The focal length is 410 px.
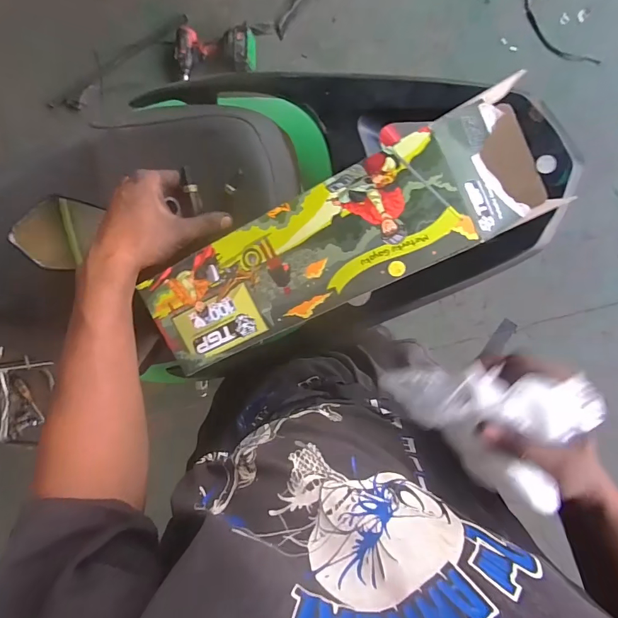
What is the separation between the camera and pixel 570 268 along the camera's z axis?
3.832ft

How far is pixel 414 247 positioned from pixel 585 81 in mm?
1235

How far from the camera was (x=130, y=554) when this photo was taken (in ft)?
0.988

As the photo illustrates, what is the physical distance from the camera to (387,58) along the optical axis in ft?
4.016

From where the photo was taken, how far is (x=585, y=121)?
118.8 cm

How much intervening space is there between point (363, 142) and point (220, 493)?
371 mm

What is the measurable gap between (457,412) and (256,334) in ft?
0.615

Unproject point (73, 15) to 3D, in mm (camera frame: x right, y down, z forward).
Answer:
(-736, -918, 1295)

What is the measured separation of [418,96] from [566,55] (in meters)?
1.104

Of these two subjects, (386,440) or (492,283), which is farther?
(492,283)

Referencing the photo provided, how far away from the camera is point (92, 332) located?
35.6 cm

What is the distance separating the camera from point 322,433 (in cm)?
33.8

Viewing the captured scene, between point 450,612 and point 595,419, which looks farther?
point 595,419

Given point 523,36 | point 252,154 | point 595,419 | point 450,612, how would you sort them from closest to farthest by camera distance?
point 450,612
point 595,419
point 252,154
point 523,36

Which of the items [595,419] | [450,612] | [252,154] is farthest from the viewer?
[252,154]

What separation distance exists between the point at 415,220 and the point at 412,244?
20 mm

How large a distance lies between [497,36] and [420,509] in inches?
53.28

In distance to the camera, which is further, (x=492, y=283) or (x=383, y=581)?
(x=492, y=283)

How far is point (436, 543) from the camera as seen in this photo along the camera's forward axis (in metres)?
0.234

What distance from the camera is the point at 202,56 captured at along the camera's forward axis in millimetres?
1235

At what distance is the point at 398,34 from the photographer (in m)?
1.223

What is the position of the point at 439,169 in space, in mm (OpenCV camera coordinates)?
(104, -112, 324)

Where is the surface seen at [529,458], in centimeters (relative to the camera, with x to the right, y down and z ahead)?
(14.7, 10.0, 27.2)
